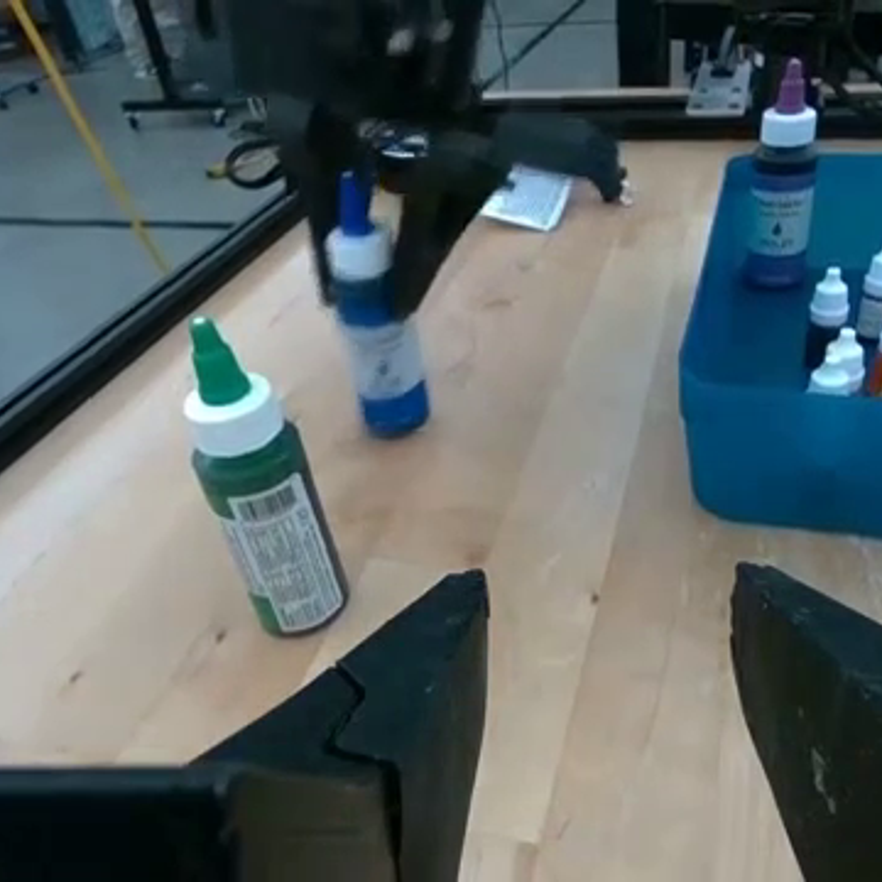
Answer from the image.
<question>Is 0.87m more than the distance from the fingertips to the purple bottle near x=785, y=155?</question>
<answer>yep</answer>
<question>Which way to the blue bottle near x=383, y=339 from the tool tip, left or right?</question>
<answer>left</answer>
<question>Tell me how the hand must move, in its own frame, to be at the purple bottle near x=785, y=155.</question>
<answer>right 129mm, up 59mm, forward 367mm</answer>
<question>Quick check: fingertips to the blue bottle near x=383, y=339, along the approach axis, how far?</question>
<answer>approx. 251mm</answer>
